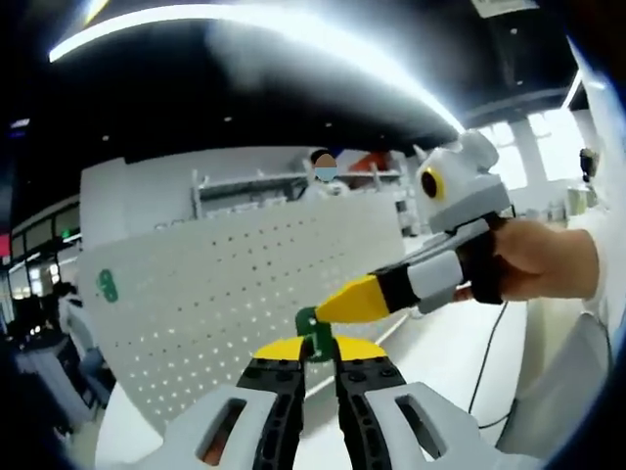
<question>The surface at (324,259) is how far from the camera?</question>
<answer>388 millimetres.</answer>
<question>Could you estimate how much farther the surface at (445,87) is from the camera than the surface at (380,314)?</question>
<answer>2083 millimetres.</answer>
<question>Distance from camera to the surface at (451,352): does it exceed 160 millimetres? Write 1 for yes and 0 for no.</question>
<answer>1</answer>
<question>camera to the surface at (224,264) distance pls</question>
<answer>281 millimetres.</answer>
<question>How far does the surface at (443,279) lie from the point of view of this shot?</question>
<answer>92 millimetres.</answer>
